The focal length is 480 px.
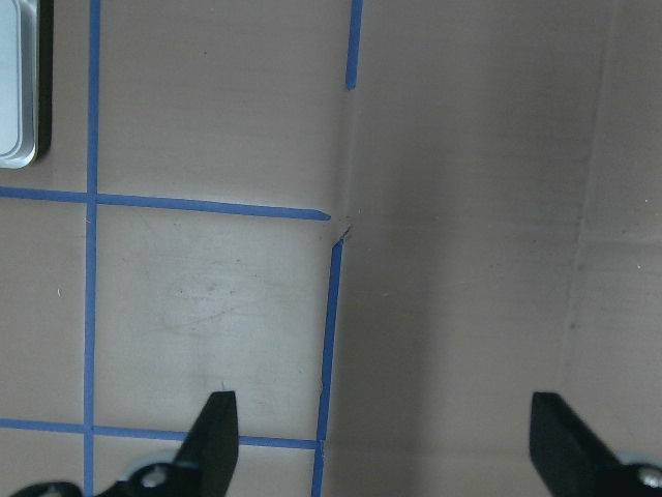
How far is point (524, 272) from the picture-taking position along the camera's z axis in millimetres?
479

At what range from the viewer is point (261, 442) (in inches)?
19.46

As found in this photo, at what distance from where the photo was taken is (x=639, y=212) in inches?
18.78

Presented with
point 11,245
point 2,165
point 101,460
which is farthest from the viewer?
point 101,460

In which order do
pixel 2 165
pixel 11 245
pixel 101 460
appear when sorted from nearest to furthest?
1. pixel 2 165
2. pixel 11 245
3. pixel 101 460

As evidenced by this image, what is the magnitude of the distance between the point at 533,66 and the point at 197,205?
33.9cm

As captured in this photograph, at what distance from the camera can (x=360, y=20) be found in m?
0.436

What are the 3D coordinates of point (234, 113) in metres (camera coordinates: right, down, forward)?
(-0.097, -0.123, 0.446)

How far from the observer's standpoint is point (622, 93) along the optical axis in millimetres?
453

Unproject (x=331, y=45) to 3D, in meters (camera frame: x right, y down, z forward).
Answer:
(-0.007, -0.183, 0.438)

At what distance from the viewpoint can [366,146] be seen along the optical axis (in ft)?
1.490

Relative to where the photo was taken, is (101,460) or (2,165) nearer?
(2,165)

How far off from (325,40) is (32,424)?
47.6cm

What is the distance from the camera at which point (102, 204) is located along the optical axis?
17.95 inches

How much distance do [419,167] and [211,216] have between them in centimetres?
20.3

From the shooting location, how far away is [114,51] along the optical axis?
17.08 inches

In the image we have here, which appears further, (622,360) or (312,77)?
(622,360)

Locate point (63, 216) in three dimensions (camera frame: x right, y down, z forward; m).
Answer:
(-0.261, -0.029, 0.457)

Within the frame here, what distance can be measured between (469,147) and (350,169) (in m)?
0.114

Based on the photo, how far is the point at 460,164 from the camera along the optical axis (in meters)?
0.459

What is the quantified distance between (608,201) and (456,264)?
0.528 ft

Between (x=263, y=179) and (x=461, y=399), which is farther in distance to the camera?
(x=461, y=399)

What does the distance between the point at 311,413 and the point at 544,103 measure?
1.239 ft
